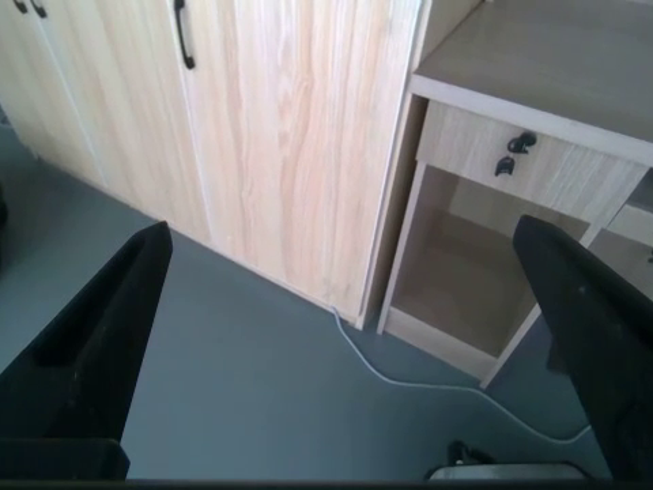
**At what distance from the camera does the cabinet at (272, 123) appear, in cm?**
About 81.3 cm from the camera.

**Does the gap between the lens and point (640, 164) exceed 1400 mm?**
nope

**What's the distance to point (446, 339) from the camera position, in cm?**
103.3 cm or so.

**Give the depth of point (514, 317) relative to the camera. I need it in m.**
Its depth is about 1.048 m.

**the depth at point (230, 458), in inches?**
It's 35.9 in away.

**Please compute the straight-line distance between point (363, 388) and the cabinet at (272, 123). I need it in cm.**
62.5 cm or so.

